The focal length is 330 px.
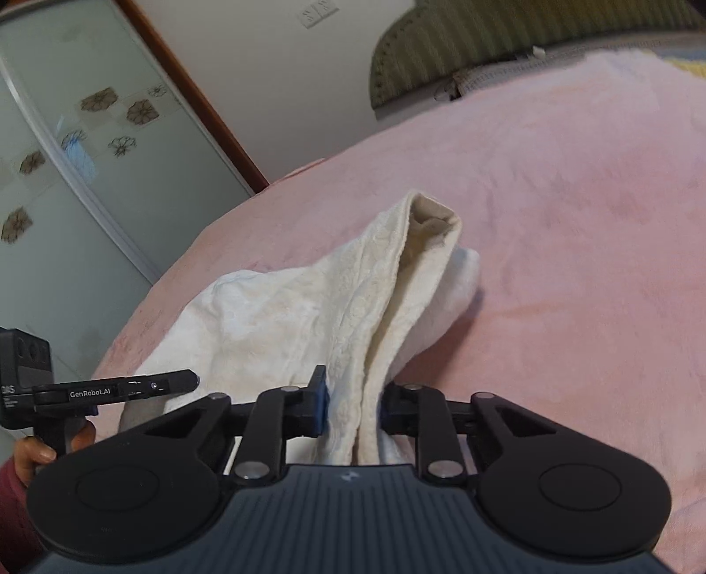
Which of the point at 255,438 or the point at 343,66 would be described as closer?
the point at 255,438

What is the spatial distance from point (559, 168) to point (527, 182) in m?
0.04

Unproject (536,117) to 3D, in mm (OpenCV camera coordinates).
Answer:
(250, -247, 353)

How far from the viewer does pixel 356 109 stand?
133.6 centimetres

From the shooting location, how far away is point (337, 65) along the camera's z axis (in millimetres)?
1198

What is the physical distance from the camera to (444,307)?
0.477ft

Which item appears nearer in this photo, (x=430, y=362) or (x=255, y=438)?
(x=255, y=438)

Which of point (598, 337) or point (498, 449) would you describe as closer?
point (498, 449)

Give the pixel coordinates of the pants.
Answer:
(335,309)

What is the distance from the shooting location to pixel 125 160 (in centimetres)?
107.1

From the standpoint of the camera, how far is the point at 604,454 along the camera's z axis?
51 mm

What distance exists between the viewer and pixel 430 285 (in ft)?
0.44

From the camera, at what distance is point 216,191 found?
1.51 metres

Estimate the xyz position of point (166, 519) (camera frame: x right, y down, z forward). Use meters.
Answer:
(-0.032, 0.037, 0.040)

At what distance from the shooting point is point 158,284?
76.2cm

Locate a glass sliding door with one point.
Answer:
(62, 187)

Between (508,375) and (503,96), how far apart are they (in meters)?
0.55

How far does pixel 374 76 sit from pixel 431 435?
1.48m

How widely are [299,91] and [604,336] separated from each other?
5.238ft
